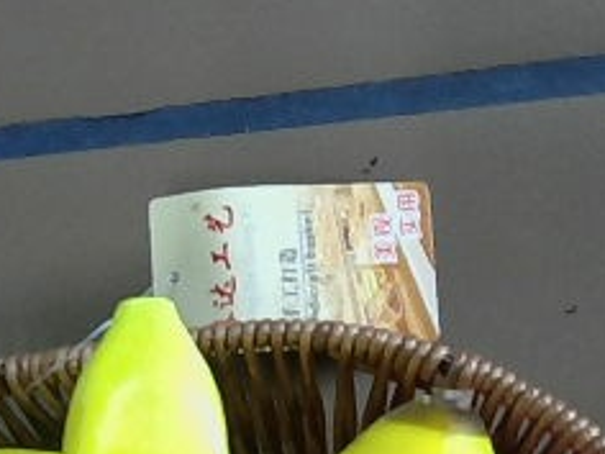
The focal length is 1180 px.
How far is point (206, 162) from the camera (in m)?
0.323
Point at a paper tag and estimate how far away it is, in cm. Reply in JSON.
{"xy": [257, 250], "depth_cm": 29.8}
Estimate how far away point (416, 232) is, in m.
0.306
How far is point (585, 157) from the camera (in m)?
0.301
